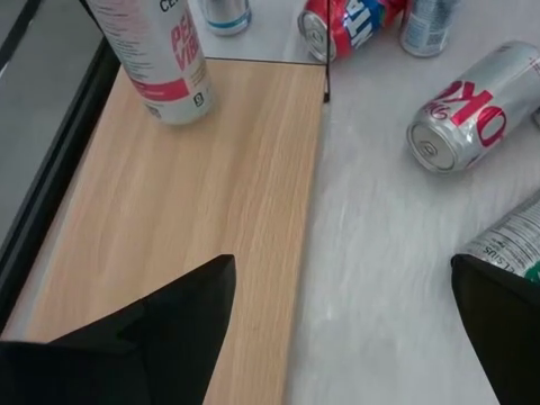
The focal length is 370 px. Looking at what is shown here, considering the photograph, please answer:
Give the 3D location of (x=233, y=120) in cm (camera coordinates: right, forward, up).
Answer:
(-3.1, 32.3, 7.1)

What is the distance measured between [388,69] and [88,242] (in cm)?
32.6

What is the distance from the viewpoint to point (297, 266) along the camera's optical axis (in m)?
0.271

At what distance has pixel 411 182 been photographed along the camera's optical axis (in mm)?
325

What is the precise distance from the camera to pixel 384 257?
0.306m

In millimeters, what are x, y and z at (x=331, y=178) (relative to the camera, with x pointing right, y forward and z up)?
(58, 338, 23)

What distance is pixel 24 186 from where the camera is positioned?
4.676 feet

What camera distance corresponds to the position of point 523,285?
0.077 meters

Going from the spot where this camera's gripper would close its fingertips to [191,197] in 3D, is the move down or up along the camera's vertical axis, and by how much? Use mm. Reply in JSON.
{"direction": "up", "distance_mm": 24}

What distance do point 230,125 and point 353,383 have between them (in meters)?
0.234

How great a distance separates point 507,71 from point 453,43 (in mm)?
114

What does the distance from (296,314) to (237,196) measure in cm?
10.9

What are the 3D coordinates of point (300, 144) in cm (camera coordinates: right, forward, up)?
(2.6, 30.5, 4.8)

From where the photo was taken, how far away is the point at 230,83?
336 mm

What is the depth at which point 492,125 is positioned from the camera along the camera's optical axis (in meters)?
0.272

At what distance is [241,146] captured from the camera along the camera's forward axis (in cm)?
31.2

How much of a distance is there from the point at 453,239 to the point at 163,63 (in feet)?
0.887

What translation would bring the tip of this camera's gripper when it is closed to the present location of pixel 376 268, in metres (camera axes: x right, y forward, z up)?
(0.070, 0.195, -0.036)

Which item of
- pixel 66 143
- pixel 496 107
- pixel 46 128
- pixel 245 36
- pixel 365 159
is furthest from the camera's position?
pixel 46 128

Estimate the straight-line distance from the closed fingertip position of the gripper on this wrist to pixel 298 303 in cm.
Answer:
20.6

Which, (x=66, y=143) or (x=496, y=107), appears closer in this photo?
(x=496, y=107)

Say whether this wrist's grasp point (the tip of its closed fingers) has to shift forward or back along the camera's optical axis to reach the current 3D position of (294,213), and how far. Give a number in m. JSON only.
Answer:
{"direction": "forward", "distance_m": 0.178}

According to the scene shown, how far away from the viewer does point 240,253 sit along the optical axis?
281 mm

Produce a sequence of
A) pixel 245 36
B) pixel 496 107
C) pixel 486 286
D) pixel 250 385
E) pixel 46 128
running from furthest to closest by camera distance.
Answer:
pixel 46 128
pixel 245 36
pixel 496 107
pixel 250 385
pixel 486 286

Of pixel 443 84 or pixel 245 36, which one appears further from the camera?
pixel 245 36

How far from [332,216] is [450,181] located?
0.374 ft
